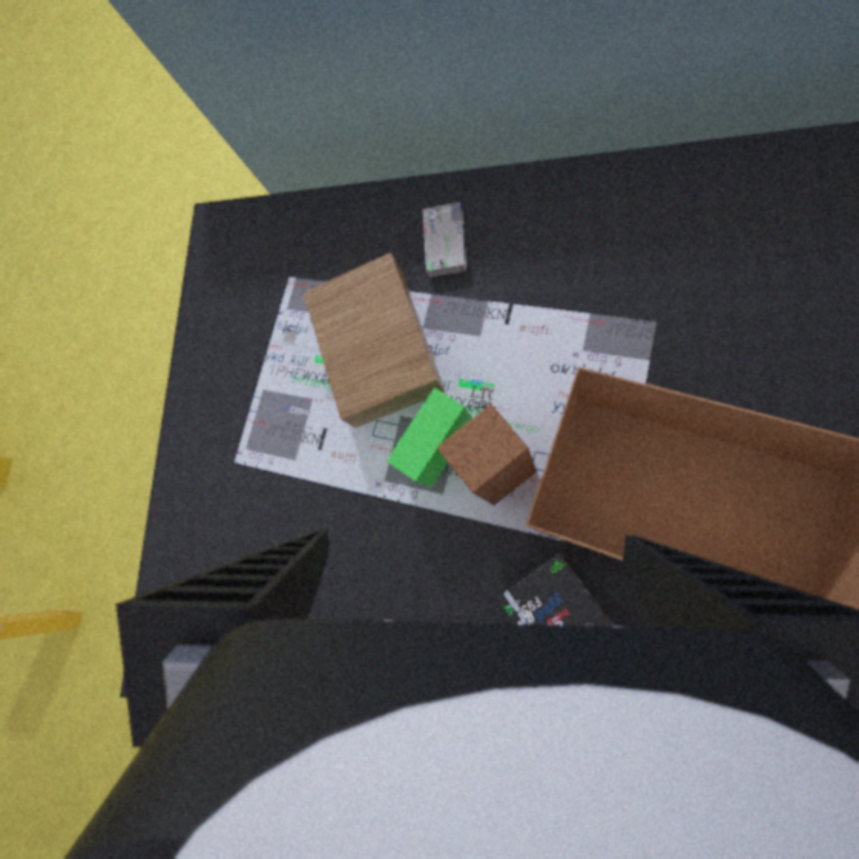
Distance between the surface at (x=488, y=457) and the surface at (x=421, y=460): 12 centimetres
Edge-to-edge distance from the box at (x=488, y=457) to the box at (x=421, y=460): 2 centimetres
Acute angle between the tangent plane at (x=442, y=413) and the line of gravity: 90 deg
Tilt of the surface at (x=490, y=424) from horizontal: 0 deg
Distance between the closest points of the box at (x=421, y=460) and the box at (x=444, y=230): 16 centimetres
